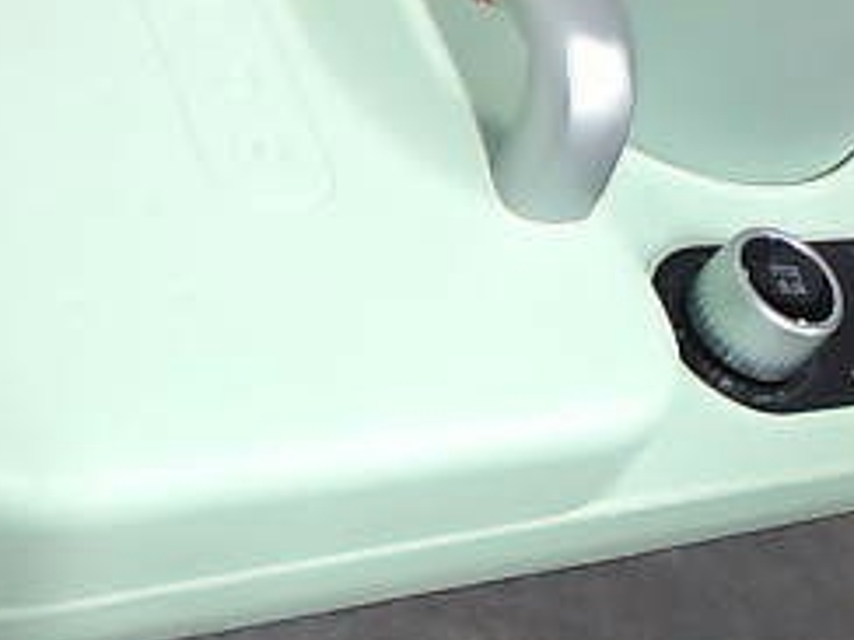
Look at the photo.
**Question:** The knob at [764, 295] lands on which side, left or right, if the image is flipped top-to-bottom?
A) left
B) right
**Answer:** B

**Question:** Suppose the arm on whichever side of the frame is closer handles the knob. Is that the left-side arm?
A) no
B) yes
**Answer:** A

